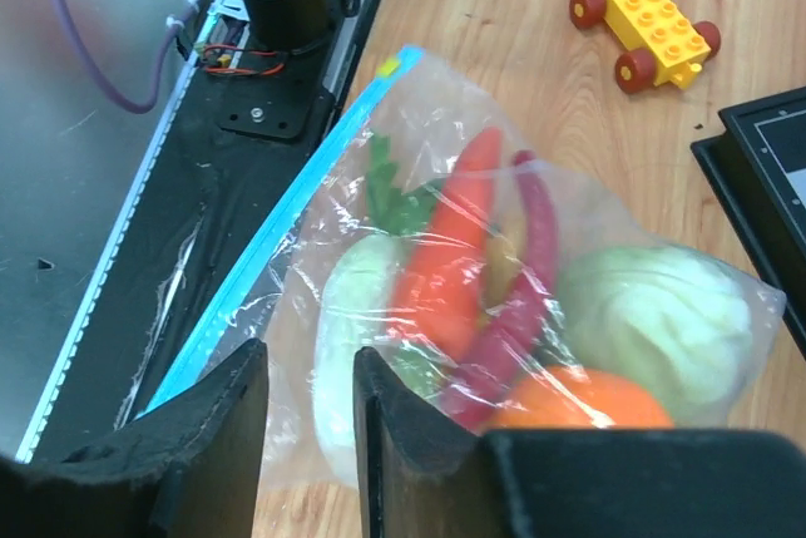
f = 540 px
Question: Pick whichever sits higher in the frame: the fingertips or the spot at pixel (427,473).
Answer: the fingertips

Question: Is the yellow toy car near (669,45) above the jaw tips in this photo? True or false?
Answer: true

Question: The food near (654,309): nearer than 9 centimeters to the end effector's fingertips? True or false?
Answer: false

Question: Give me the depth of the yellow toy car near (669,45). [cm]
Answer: approx. 35 centimeters

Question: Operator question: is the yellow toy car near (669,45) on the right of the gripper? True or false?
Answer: true

